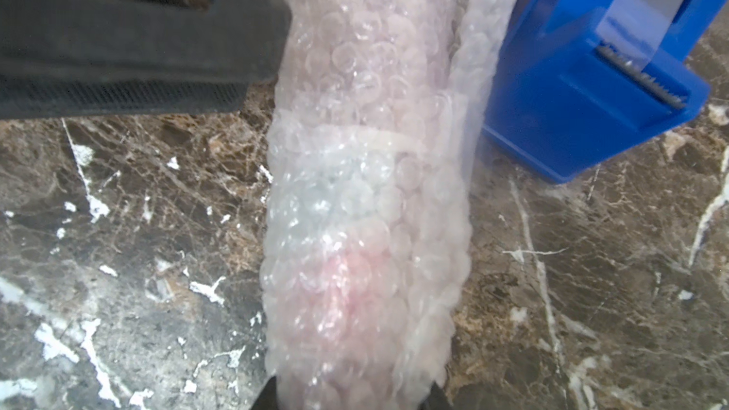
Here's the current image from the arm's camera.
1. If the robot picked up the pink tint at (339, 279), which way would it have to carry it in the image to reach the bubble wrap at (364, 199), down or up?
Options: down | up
up
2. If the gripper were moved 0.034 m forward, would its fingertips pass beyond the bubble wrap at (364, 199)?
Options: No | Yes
Yes
